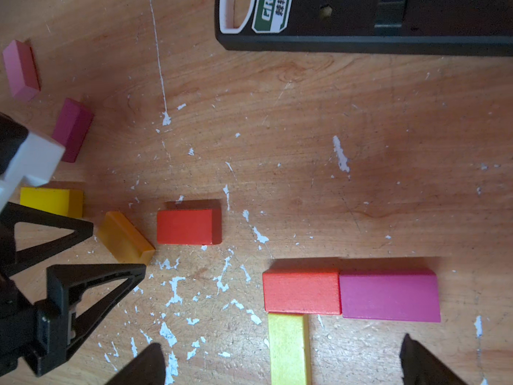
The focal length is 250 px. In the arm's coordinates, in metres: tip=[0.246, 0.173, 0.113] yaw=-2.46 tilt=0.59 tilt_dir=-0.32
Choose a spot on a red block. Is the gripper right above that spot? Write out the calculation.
Red block: pixel (296, 290)
Where the gripper would land: (326, 294)
Offset right in the image ≈ -0.022 m
Offset up in the image ≈ 0.000 m
Image right, in the arm's axes = (cos(yaw), sin(yaw)) = (cos(-2.46), sin(-2.46)) = (-0.777, -0.630)
Image up, in the arm's axes = (-sin(yaw), cos(yaw)) = (0.630, -0.777)
Move = offset right × image right + offset up × image up = -0.022 × (-0.777, -0.630) + 0.000 × (0.630, -0.777) = (0.017, 0.014) m
Target = tip + move = (0.246, 0.173) + (0.017, 0.014) = (0.263, 0.187) m
Distance to move = √(0.017² + 0.014²) = 0.022 m
Lined up (within 0.02 m)? 0.022 ≥ 0.02, so no
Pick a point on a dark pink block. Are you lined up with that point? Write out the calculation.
Dark pink block: pixel (391, 295)
Where the gripper would land: (326, 294)
Offset right in the image ≈ 0.044 m
Offset up in the image ≈ 0.003 m
Image right, in the arm's axes = (cos(yaw), sin(yaw)) = (cos(-2.46), sin(-2.46)) = (-0.777, -0.630)
Image up, in the arm's axes = (-sin(yaw), cos(yaw)) = (0.630, -0.777)
Move = offset right × image right + offset up × image up = 0.044 × (-0.777, -0.630) + 0.003 × (0.630, -0.777) = (-0.032, -0.030) m
Target = tip + move = (0.246, 0.173) + (-0.032, -0.030) = (0.214, 0.143) m
Distance to move = √((-0.032)² + (-0.030)²) = 0.044 m
Lined up (within 0.02 m)? 0.044 ≥ 0.02, so no
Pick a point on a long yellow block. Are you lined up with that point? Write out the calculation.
Long yellow block: pixel (291, 384)
Where the gripper would land: (326, 294)
Offset right in the image ≈ -0.026 m
Offset up in the image ≈ -0.067 m
Image right, in the arm's axes = (cos(yaw), sin(yaw)) = (cos(-2.46), sin(-2.46)) = (-0.777, -0.630)
Image up, in the arm's axes = (-sin(yaw), cos(yaw)) = (0.630, -0.777)
Move = offset right × image right + offset up × image up = -0.026 × (-0.777, -0.630) + (-0.067) × (0.630, -0.777) = (-0.022, 0.068) m
Target = tip + move = (0.246, 0.173) + (-0.022, 0.068) = (0.224, 0.241) m
Distance to move = √((-0.022)² + 0.068²) = 0.071 m
Lined up (within 0.02 m)? 0.071 ≥ 0.02, so no
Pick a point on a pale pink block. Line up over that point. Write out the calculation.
Pale pink block: pixel (20, 68)
Where the gripper would land: (326, 294)
Offset right in the image ≈ -0.373 m
Offset up in the image ≈ 0.219 m
Image right, in the arm's axes = (cos(yaw), sin(yaw)) = (cos(-2.46), sin(-2.46)) = (-0.777, -0.630)
Image up, in the arm's axes = (-sin(yaw), cos(yaw)) = (0.630, -0.777)
Move = offset right × image right + offset up × image up = -0.373 × (-0.777, -0.630) + 0.219 × (0.630, -0.777) = (0.428, 0.065) m
Target = tip + move = (0.246, 0.173) + (0.428, 0.065) = (0.674, 0.238) m
Distance to move = √(0.428² + 0.065²) = 0.433 m
Lined up before the move (within 0.02 m)? 0.433 ≥ 0.02, so no
